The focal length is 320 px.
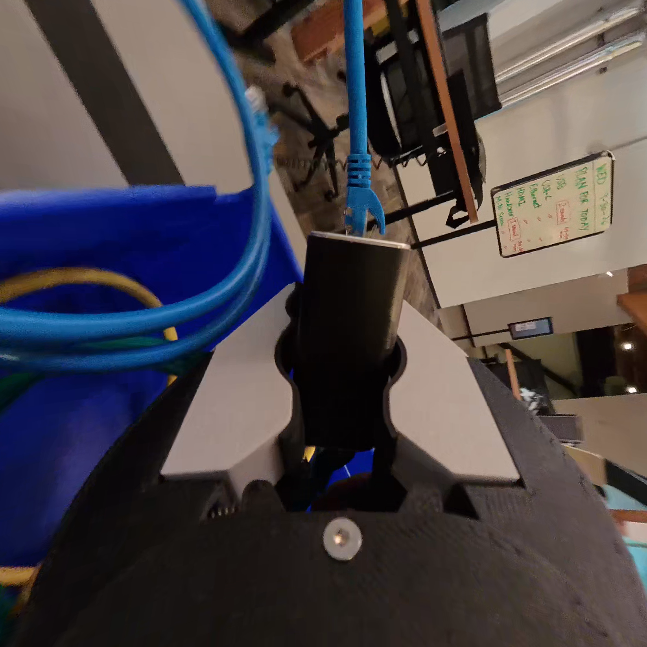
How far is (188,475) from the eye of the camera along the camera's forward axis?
2.53 inches

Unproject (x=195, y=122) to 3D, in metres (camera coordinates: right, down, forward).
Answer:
(-0.105, -0.169, 0.271)

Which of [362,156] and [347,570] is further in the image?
[362,156]

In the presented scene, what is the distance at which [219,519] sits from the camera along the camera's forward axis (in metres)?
0.053

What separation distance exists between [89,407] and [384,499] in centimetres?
15.3

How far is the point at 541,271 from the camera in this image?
389.4 cm

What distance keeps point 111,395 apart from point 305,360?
0.141m

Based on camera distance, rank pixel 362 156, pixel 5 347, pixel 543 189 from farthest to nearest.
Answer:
pixel 543 189 > pixel 362 156 > pixel 5 347

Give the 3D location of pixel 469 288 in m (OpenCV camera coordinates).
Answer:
(2.076, -0.496, 4.314)

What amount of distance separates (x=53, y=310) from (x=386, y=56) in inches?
156.69

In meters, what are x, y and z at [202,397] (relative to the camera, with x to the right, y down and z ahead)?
(-0.029, 0.018, 0.081)

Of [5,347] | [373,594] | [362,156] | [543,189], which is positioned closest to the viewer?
[373,594]

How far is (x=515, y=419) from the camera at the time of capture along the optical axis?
0.072 metres

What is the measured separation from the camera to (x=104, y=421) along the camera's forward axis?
0.560 feet

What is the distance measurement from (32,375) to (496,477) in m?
0.133

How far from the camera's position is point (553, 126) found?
3.199 metres

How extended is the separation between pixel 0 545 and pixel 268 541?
0.151m

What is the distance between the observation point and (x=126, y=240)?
0.133m

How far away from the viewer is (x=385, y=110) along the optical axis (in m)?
1.693

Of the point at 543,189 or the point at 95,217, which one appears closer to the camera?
the point at 95,217

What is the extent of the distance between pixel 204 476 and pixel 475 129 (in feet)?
4.691

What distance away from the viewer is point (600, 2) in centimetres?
265.0
